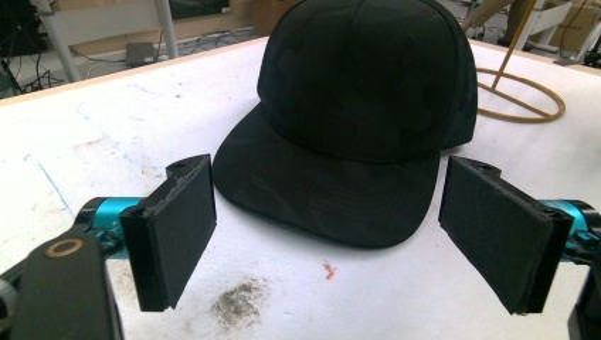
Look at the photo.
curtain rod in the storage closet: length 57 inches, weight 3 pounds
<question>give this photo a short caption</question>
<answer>robot gripper reaching for a black cap</answer>
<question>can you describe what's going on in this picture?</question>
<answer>a black cap sits on a white tabletop with some dark smudges and a small red mark, and two black gripper fingers are on either side of its brim. behind it there's a round gold-colored wire base, and further back you can see chair or table legs and some cables on the floor.</answer>
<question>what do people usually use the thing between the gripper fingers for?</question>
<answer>it's worn on the head, often to keep the sun out of your eyes.</answer>
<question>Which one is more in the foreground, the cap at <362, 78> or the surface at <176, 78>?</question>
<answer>The cap at <362, 78></answer>
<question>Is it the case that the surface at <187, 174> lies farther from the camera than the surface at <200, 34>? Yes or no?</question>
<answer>No</answer>
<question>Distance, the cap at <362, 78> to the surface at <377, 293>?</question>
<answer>15.4 cm</answer>
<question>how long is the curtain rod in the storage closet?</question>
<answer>the curtain rod is 57 inches long.</answer>
